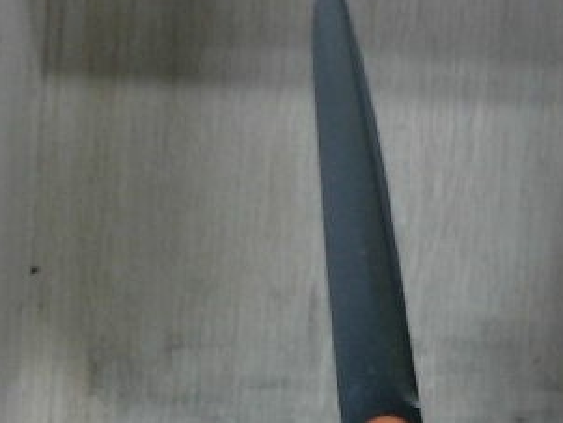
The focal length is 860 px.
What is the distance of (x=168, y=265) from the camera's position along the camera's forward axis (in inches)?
7.91

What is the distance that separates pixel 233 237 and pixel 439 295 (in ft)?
0.162

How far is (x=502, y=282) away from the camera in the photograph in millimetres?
197

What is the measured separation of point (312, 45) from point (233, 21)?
2.7 centimetres

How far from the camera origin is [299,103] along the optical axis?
0.200m

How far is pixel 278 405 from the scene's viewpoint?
0.199 metres

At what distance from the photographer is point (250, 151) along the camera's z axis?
200 millimetres

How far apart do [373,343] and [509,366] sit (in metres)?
0.066

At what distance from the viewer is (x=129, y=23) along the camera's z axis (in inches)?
7.94

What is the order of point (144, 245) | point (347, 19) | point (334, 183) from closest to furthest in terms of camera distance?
point (334, 183), point (347, 19), point (144, 245)

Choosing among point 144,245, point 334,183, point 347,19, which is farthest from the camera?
point 144,245

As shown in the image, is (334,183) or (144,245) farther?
(144,245)

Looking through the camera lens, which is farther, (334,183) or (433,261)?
(433,261)

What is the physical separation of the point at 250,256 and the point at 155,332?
2.8 cm

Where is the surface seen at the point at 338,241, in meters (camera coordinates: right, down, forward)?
(0.010, 0.005, 0.153)

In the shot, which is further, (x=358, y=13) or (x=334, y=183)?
(x=358, y=13)

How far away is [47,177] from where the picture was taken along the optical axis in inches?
7.94

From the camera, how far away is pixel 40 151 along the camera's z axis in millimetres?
201

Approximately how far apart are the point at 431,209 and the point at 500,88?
32 mm

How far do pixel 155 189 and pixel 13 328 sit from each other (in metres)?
0.044

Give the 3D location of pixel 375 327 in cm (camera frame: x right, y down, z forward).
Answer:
(1.6, 2.0, 14.6)

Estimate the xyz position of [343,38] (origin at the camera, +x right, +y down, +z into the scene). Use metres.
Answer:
(0.013, -0.035, 0.175)

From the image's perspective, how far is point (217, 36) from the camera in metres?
0.201
